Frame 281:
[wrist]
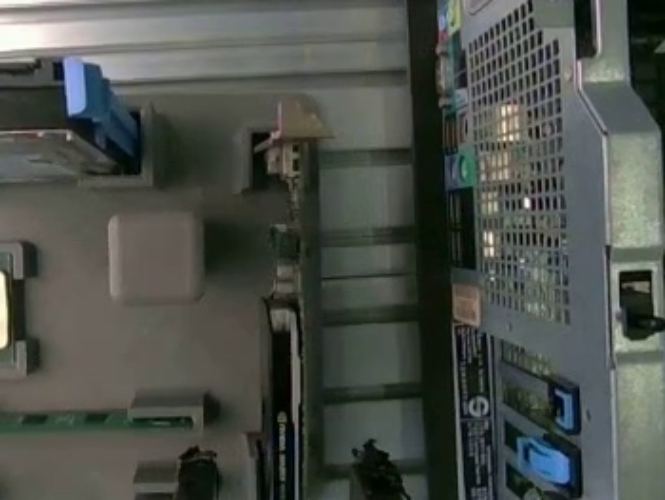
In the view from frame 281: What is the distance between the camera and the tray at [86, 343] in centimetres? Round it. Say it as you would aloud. Thirty-six centimetres
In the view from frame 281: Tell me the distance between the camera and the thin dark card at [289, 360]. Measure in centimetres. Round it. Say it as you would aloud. Thirty centimetres
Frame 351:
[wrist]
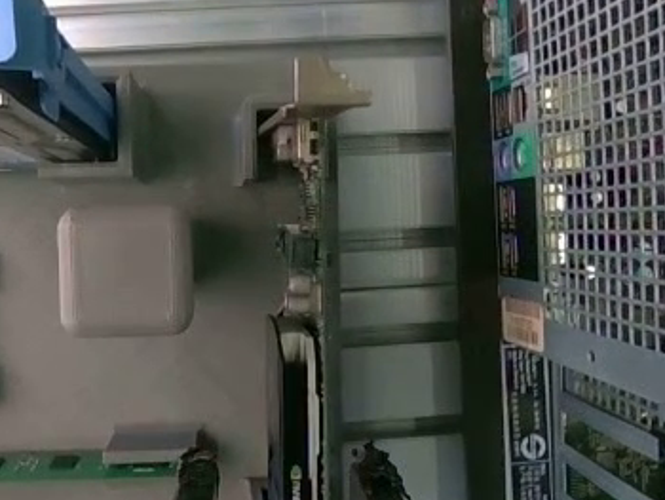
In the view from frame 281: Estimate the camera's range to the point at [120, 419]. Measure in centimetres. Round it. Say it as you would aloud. Thirty-four centimetres
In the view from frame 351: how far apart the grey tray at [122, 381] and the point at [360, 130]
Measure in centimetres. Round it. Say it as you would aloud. Fourteen centimetres
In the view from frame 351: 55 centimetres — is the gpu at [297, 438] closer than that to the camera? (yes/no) Yes
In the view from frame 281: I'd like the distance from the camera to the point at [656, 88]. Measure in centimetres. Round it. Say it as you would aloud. Thirty-eight centimetres
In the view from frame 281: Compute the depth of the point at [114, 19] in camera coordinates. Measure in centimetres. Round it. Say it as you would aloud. Thirty-six centimetres
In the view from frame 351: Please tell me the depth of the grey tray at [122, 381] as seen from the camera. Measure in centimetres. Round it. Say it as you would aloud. Thirty centimetres
